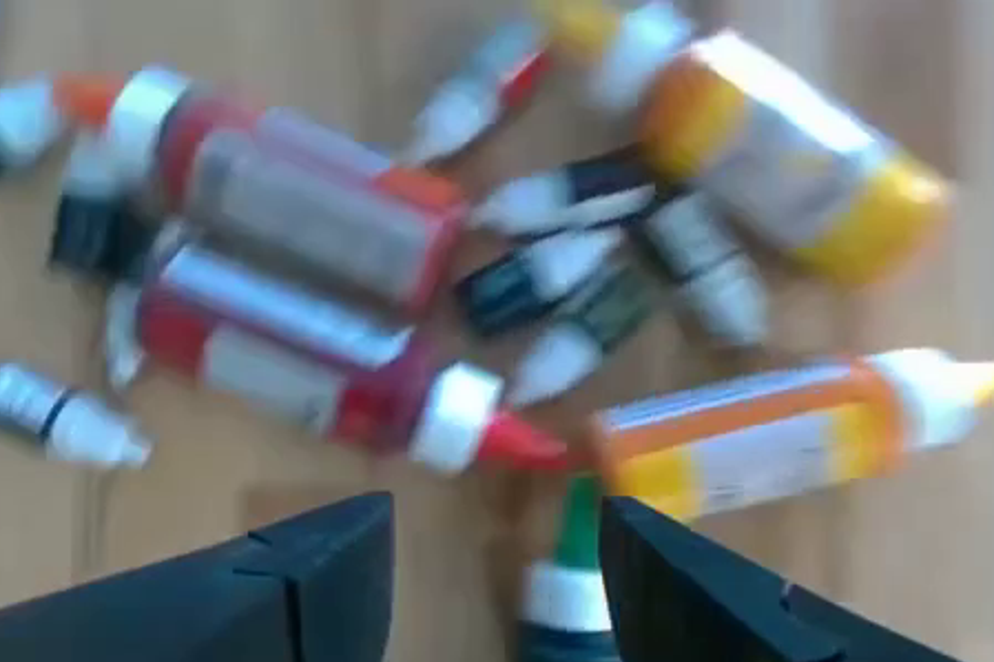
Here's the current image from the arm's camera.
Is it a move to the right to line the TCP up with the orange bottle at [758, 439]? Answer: yes
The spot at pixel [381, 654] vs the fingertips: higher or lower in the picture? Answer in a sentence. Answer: In the picture, the spot at pixel [381, 654] appears lower than the fingertips.
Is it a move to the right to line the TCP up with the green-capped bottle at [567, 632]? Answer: yes
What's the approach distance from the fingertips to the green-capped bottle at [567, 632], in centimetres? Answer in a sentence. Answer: For the fingertips to be even with the green-capped bottle at [567, 632], the arm must advance 5.9 cm.
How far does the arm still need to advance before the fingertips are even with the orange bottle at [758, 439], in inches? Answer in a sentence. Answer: Looking down the gripper's axis, the fingertips are behind the orange bottle at [758, 439] by 2.9 in.
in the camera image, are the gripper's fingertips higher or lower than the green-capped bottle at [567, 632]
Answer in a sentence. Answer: The gripper's fingertips are higher in the camera image.
